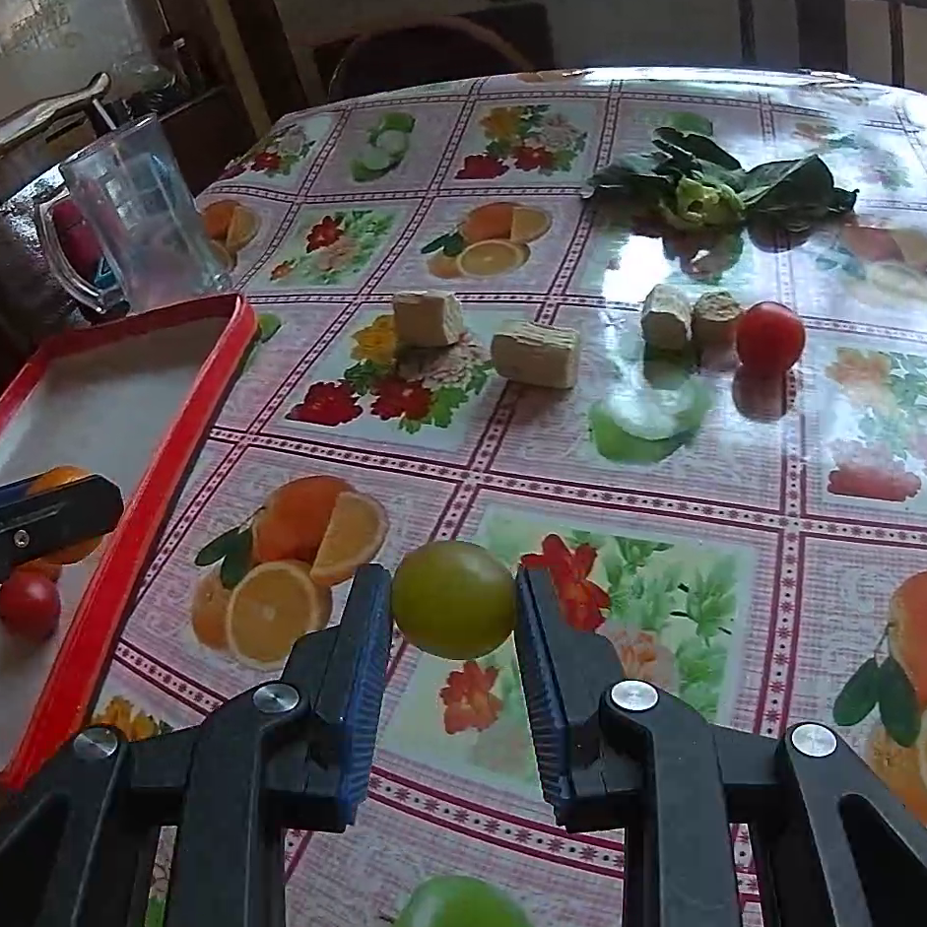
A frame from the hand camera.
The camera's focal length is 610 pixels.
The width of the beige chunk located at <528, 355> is 26 millimeters.
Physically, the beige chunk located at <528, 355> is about 38 millimeters in length.
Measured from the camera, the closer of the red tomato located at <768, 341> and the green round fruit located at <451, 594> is the green round fruit.
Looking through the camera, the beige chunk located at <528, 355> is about 254 millimeters away.
